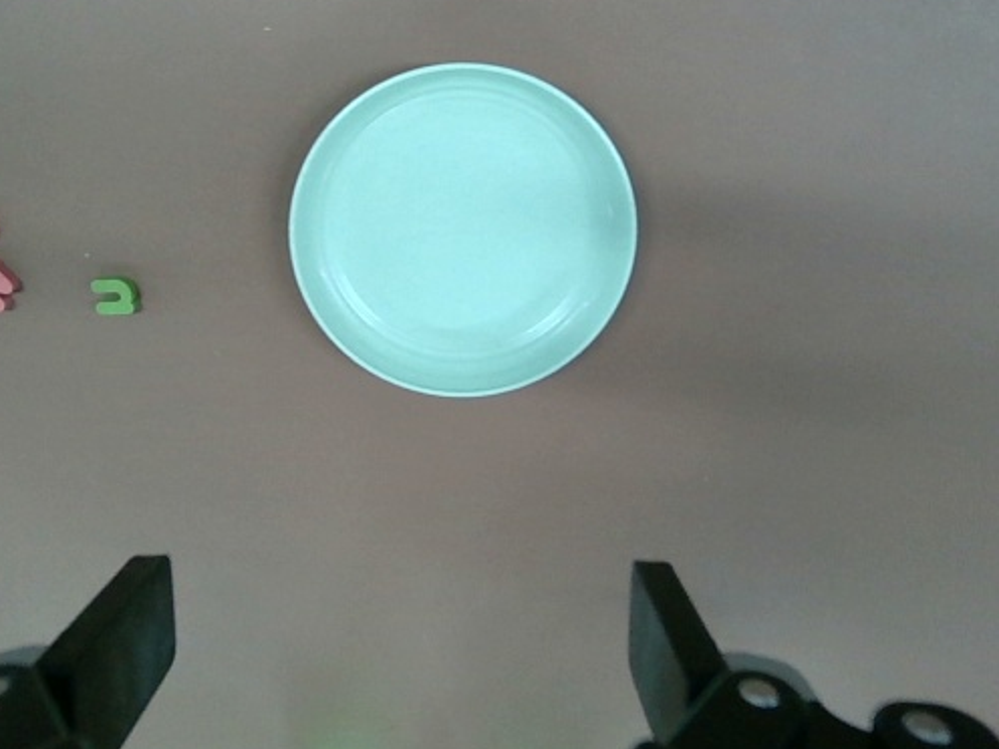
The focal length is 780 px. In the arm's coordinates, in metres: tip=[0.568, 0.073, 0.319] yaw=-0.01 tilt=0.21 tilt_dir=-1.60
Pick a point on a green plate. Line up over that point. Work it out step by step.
Green plate: pixel (460, 228)
Spot straight below the gripper: (437, 225)
Error right in the image: about 0.013 m
Error up in the image: about -0.002 m
Image right, in the arm's axes = (cos(yaw), sin(yaw)) = (cos(-0.01), sin(-0.01)) = (1.000, -0.010)
Image up, in the arm's axes = (-sin(yaw), cos(yaw)) = (0.010, 1.000)
Move = error right * image right + error up * image up = 0.013 * (1.000, -0.010) + (-0.002) * (0.010, 1.000) = (0.013, -0.002) m
Target = tip + move = (0.568, 0.073) + (0.013, -0.002) = (0.581, 0.071) m
Distance to move = sqrt(0.013^2 + (-0.002)^2) = 0.013 m
Lined up before moving (within 0.02 m)? 0.013 < 0.02, so yes
